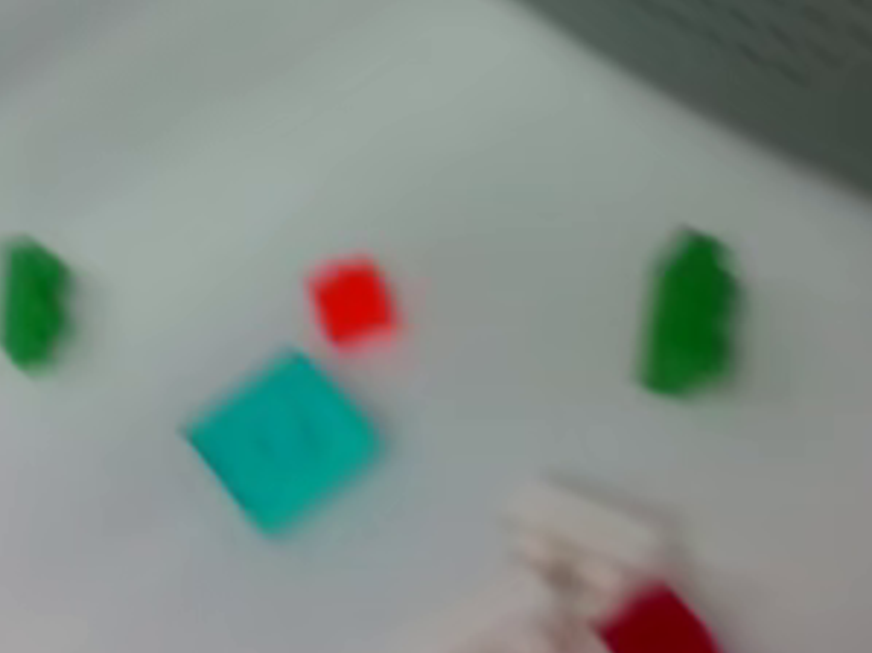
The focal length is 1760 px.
Moving the teal block at <287, 441> over to the green block at <695, 284> requires a horizontal shift in the frame to the right.
In image terms, the vertical direction the teal block at <287, 441> must move to reach the green block at <695, 284> is up.
